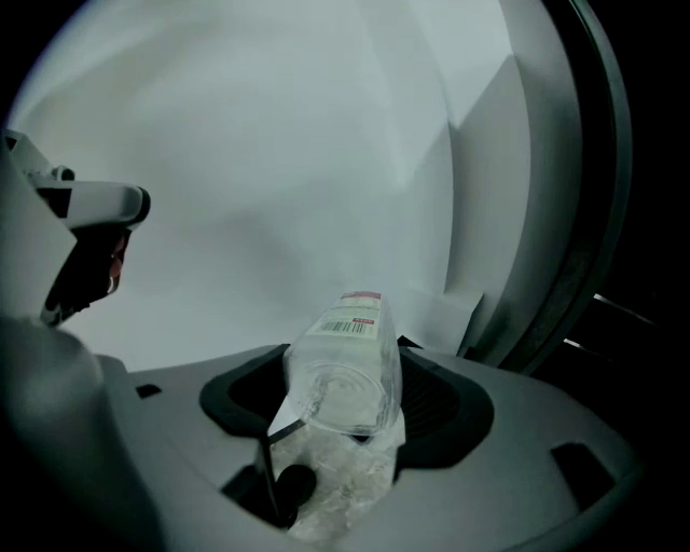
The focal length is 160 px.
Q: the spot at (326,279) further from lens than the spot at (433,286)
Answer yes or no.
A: No
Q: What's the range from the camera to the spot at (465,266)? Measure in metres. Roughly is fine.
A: The spot at (465,266) sits 0.44 m from the camera.
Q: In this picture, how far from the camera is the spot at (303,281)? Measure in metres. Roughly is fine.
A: The spot at (303,281) lies at roughly 0.34 m from the camera.
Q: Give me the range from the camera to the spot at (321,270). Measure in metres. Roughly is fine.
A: Along the camera's viewing axis, the spot at (321,270) is 0.36 m out.
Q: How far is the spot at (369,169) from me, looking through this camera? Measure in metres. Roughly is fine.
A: The camera is separated from the spot at (369,169) by 0.35 m.
